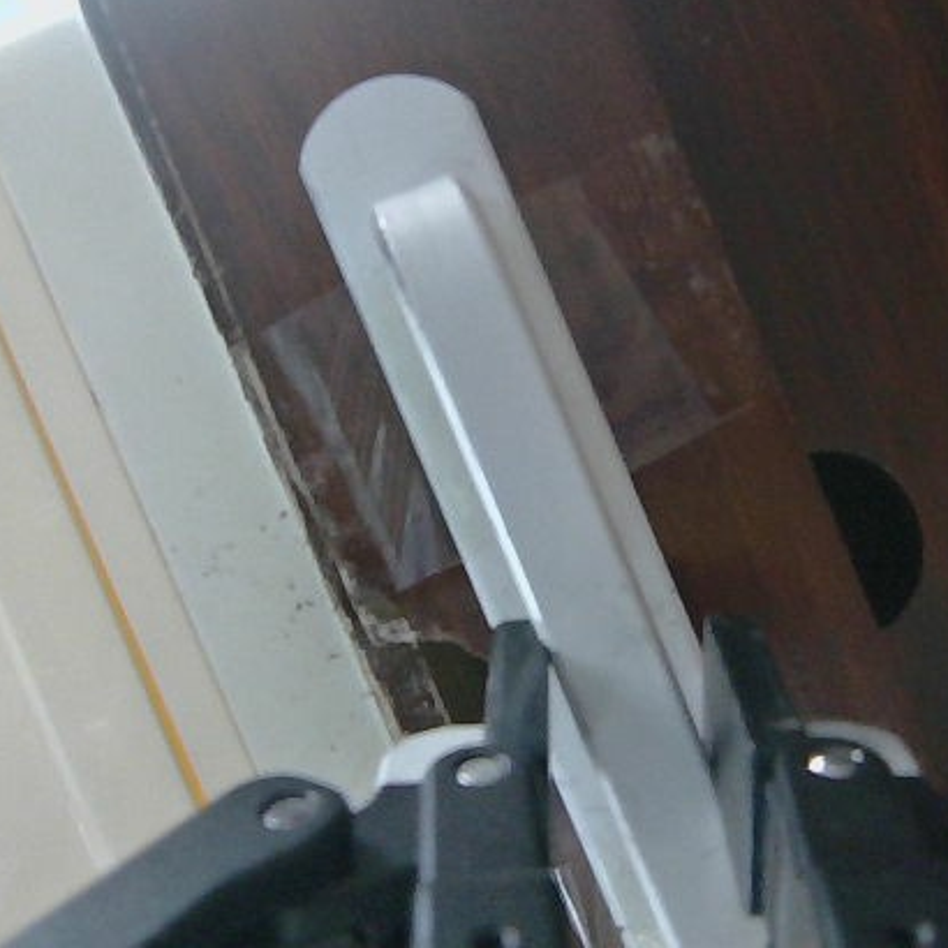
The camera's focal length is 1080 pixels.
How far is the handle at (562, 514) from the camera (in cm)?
16.3
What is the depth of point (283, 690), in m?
0.215
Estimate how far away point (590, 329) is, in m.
0.186
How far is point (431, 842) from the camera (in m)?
0.093
